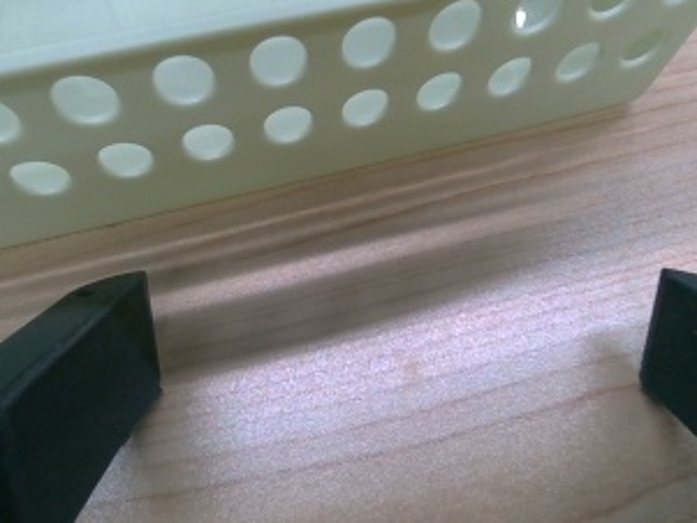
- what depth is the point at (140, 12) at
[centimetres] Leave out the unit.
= 13.9
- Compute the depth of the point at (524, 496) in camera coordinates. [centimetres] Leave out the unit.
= 9.6
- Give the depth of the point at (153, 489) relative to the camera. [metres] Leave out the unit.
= 0.095
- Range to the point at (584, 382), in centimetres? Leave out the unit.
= 10.4
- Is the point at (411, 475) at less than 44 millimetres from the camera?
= No
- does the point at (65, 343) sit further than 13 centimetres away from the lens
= No
